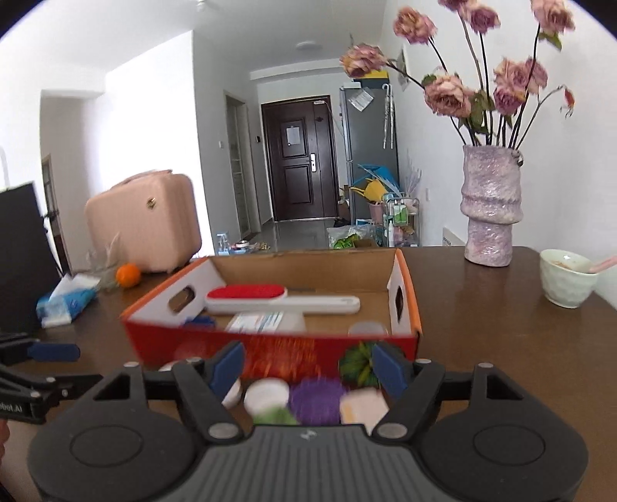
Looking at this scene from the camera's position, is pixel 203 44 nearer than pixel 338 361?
No

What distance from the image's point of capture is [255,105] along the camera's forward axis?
4104mm

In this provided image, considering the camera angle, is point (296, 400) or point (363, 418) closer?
point (363, 418)

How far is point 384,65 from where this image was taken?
0.363 meters

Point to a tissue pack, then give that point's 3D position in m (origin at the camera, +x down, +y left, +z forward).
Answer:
[66,303], at (0.050, 0.491, 0.422)

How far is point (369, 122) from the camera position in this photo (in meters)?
2.663

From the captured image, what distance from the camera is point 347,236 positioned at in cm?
275.5

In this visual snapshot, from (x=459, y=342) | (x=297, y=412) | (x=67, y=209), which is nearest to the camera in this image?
(x=297, y=412)

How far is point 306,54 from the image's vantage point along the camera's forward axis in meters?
3.236

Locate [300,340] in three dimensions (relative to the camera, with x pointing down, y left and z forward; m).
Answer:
(0.052, 0.008, 0.240)

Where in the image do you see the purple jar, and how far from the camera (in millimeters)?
[316,398], 230 millimeters

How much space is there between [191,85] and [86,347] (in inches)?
116.12

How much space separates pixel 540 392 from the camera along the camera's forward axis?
0.201m

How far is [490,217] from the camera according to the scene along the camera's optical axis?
457 millimetres

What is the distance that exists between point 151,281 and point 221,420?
0.647 m

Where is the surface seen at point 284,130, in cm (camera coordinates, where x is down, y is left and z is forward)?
(-250.7, 43.6, 439.8)

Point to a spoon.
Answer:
(603,264)

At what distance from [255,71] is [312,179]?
2.158 m

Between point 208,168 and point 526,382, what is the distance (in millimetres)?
3159

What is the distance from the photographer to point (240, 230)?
3778 mm
